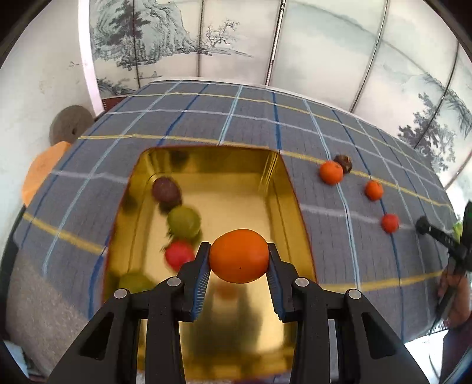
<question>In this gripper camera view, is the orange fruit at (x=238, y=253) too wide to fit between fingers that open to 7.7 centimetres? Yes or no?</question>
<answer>No</answer>
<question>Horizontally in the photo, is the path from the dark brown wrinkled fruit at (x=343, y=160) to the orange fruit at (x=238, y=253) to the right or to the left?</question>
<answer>Left</answer>
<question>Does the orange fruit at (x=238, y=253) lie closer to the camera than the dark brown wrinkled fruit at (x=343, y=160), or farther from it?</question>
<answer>Closer</answer>
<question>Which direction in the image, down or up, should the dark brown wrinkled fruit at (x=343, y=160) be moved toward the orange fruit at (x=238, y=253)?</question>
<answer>Down</answer>
